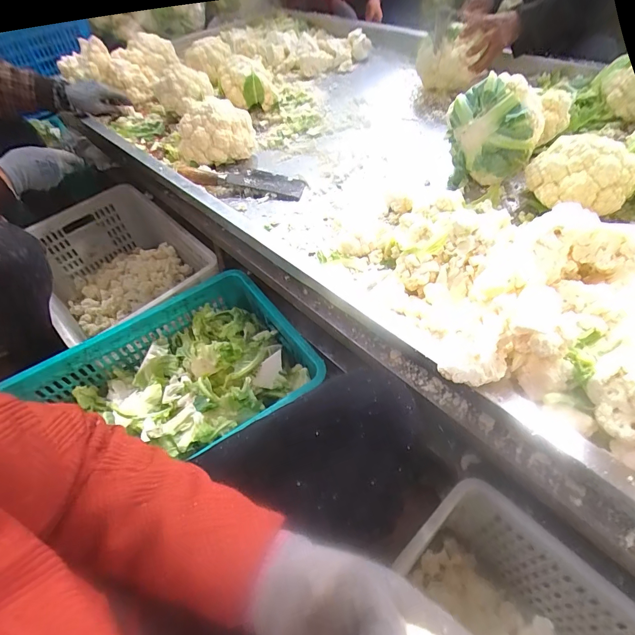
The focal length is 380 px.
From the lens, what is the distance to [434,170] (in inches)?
33.15

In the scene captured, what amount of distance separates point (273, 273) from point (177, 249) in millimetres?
510

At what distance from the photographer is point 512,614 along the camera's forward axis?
2.004 ft

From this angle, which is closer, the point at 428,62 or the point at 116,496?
the point at 116,496

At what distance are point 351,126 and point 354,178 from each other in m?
0.262

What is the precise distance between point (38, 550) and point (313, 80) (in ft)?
4.754

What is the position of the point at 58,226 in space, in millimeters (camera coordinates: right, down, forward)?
(-722, -255, 1057)

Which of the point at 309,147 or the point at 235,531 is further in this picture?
the point at 309,147

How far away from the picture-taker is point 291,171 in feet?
3.123

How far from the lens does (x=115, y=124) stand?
106.7 centimetres

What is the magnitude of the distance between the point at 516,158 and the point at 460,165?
4.26 inches

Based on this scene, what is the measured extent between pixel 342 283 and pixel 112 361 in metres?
0.509

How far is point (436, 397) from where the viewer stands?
0.490m

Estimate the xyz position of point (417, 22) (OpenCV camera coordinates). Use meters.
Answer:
(0.508, -1.493, 1.918)

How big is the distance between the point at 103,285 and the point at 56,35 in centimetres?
98.3

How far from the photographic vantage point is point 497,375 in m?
0.415

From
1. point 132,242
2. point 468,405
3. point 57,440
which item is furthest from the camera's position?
point 132,242

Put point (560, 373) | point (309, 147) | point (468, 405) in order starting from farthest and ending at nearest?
1. point (309, 147)
2. point (468, 405)
3. point (560, 373)

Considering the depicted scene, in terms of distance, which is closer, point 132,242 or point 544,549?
point 544,549

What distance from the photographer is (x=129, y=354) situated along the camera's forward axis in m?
0.793

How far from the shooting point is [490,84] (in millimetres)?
708

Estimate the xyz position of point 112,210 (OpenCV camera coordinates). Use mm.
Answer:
(-609, -318, 1124)

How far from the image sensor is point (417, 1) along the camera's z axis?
182.9cm
